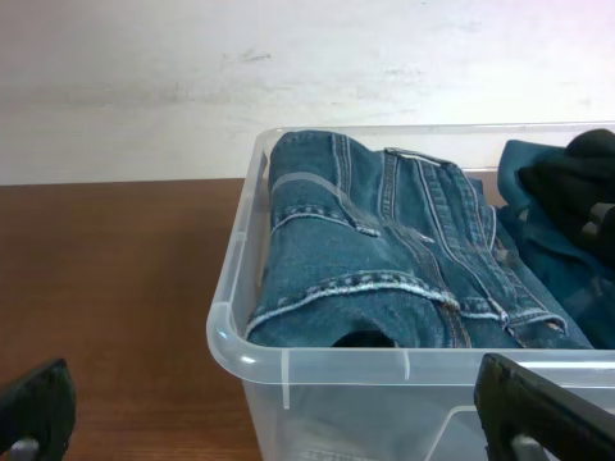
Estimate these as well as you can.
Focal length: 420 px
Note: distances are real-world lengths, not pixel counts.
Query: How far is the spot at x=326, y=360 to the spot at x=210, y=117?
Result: 19.6 inches.
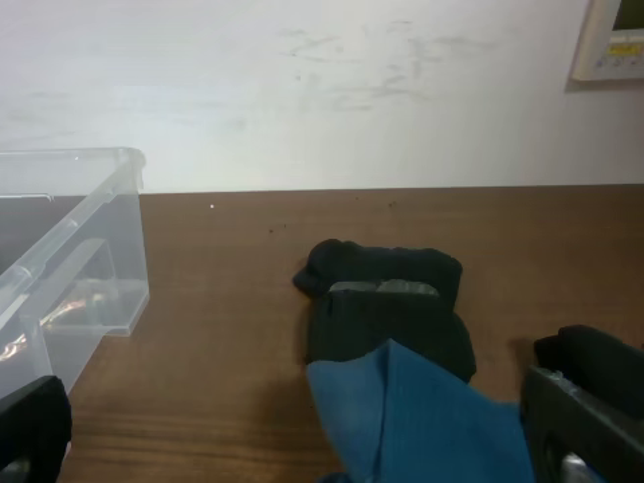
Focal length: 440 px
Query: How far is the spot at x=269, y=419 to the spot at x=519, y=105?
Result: 19.7 inches.
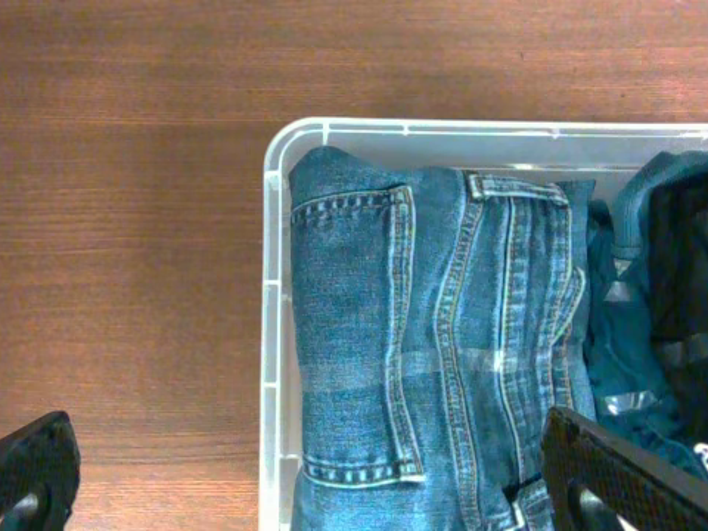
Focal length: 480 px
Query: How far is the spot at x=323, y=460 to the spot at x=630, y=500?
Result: 6.6 inches.
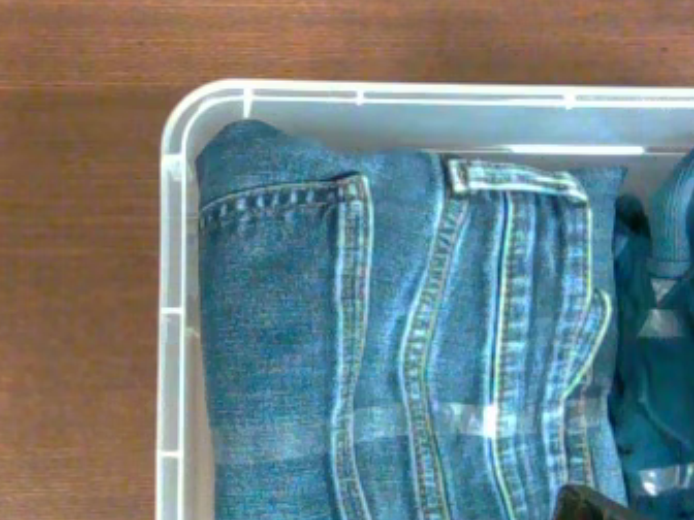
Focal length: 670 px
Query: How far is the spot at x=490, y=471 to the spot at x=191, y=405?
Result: 5.1 inches.
